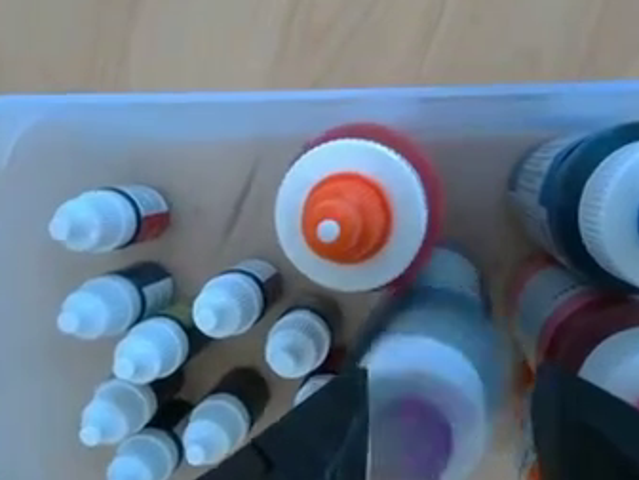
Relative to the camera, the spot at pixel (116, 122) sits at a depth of 21.6 centimetres.
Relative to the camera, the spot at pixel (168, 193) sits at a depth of 21.6 centimetres.
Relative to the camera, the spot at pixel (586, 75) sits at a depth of 19.1 centimetres.
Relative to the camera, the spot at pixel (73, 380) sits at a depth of 23.0 centimetres.
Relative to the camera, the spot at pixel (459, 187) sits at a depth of 20.0 centimetres.
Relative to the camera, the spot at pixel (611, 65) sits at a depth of 19.0 centimetres.
